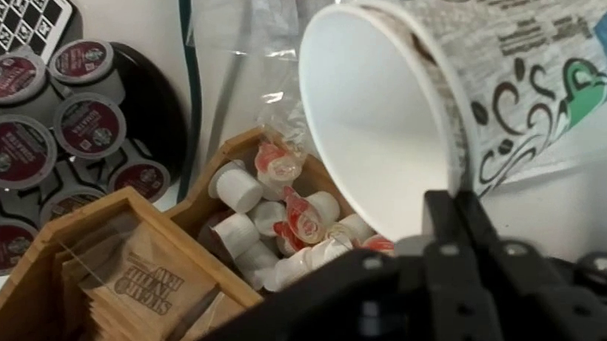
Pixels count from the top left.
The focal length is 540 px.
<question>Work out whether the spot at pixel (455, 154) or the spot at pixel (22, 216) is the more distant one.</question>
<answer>Of the spot at pixel (455, 154) and the spot at pixel (22, 216), the camera is farther from the spot at pixel (22, 216).</answer>
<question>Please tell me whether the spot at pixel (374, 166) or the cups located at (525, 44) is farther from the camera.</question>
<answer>Of the spot at pixel (374, 166) and the cups located at (525, 44), the one with the larger depth is the spot at pixel (374, 166).</answer>
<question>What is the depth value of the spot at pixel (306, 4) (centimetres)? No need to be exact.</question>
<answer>The depth of the spot at pixel (306, 4) is 37 centimeters.</answer>
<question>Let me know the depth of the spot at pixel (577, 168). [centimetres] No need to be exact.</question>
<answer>The range from the camera to the spot at pixel (577, 168) is 30 centimeters.</answer>
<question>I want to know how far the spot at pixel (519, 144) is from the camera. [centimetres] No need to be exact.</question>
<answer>The estimated depth of the spot at pixel (519, 144) from the camera is 17 centimeters.</answer>
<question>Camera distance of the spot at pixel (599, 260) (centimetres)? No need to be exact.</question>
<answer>The spot at pixel (599, 260) has a depth from the camera of 12 centimeters.</answer>
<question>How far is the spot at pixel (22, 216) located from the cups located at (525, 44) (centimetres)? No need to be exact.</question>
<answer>The spot at pixel (22, 216) and the cups located at (525, 44) sit about 37 centimeters from each other.</answer>
